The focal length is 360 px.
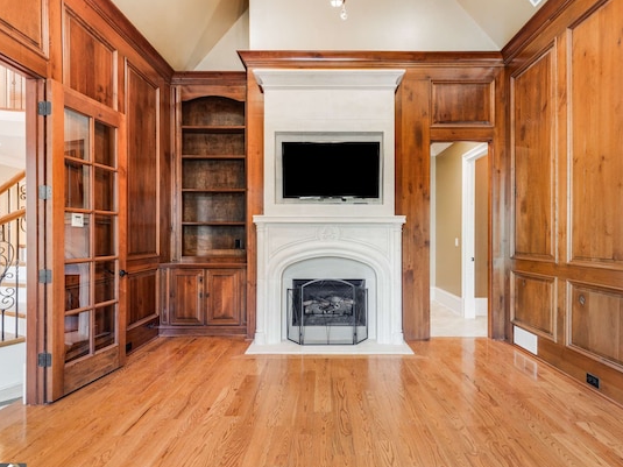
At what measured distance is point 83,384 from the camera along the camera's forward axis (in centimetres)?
281

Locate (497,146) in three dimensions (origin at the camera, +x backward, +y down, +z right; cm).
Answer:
(-398, -98, 209)

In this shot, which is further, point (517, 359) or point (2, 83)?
point (2, 83)

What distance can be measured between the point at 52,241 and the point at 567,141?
4.06 m

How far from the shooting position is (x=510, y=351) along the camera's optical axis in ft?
11.7

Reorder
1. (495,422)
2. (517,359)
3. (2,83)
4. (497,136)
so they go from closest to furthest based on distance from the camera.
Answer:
1. (495,422)
2. (517,359)
3. (497,136)
4. (2,83)

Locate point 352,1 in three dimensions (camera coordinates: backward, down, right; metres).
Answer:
(-4.04, -2.58, 0.46)

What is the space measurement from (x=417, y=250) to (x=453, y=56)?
2.18 m

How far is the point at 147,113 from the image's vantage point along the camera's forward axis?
3.98m

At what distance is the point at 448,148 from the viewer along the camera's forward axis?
20.0ft

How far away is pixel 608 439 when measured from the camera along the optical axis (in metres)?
2.00

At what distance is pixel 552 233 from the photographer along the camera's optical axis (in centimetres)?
315

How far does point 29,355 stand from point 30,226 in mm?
893

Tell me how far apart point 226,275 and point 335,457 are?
269cm

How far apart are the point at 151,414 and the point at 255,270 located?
185 centimetres

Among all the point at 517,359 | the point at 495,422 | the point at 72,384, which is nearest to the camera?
the point at 495,422

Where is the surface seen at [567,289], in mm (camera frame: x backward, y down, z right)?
(-2952, 471, 2160)

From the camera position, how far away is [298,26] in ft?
13.3

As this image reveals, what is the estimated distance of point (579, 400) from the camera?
249cm

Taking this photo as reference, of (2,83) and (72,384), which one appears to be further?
(2,83)

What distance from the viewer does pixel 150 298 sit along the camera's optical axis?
4.11 metres

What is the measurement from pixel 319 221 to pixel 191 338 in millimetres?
2001

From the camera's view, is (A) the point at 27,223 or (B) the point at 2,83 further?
(B) the point at 2,83
